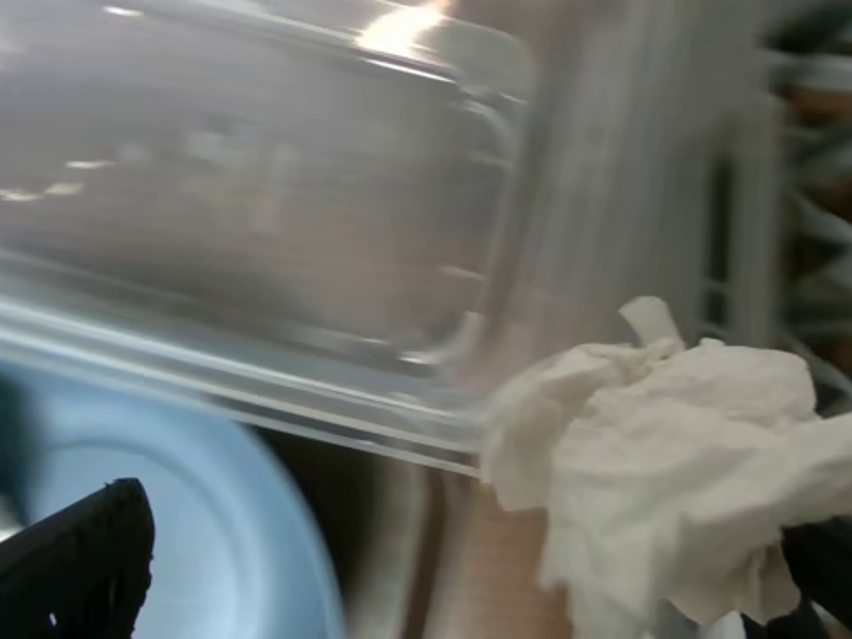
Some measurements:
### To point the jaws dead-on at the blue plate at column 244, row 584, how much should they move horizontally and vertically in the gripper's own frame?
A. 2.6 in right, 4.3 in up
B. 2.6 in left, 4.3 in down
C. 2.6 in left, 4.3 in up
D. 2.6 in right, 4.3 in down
B. 2.6 in left, 4.3 in down

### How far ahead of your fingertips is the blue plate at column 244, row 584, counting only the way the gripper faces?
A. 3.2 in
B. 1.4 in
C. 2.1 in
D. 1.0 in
A. 3.2 in

